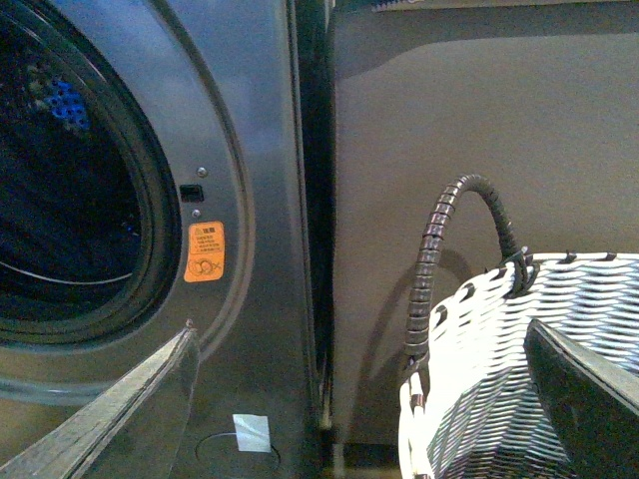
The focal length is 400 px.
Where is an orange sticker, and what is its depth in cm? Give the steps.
Location: (205, 264)
Endpoints: (189, 251), (224, 251)
Apparent size = 224 - 189 = 35 px
True size ≈ 3.2 cm
Depth = focal length × true size / apparent size = 400 × 3.2 / 35 = 36.6 cm
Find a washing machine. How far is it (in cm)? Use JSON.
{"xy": [154, 197], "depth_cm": 32.8}
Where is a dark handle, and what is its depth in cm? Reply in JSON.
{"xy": [415, 344], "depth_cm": 20.9}
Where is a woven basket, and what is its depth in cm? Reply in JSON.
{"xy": [473, 421], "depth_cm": 38.7}
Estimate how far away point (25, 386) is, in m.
0.473
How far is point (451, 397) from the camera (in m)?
0.312
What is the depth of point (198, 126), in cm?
28.9
